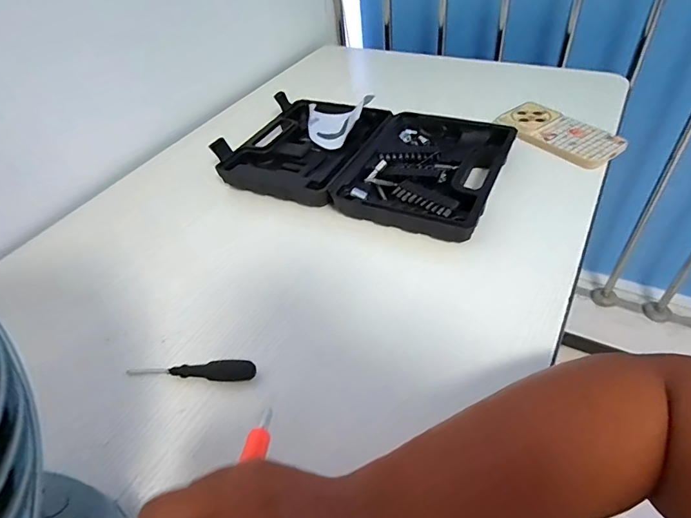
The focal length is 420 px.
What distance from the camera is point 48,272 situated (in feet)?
1.432

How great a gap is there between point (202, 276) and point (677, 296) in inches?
47.31

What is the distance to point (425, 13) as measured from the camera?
2.867ft

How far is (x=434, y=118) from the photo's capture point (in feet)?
1.893

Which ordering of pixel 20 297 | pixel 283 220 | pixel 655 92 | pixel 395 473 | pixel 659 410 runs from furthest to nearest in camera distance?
pixel 655 92 > pixel 283 220 > pixel 20 297 > pixel 659 410 > pixel 395 473

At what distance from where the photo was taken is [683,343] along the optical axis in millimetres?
1022

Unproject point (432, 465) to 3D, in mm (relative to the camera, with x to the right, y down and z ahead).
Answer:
(46, 107, 217)

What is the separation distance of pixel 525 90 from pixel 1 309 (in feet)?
2.798

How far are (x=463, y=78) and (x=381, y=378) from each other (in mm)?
731

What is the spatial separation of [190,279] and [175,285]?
1.6 centimetres

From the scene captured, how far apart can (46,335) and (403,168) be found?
403mm

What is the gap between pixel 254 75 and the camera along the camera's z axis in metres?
1.008

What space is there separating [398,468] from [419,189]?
1.054 ft

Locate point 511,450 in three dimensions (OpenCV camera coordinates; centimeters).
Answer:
(9.0, 10.4, 22.6)

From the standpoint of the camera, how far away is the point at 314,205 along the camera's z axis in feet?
1.675

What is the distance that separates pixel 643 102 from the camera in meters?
0.856

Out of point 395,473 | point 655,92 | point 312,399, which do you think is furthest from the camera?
point 655,92

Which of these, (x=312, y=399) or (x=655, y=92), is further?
(x=655, y=92)

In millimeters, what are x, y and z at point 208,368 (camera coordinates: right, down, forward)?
(-116, 93, 359)

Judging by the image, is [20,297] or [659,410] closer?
[659,410]

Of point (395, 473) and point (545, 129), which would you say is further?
point (545, 129)

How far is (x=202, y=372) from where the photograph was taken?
1.180ft

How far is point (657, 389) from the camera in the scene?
0.246 metres
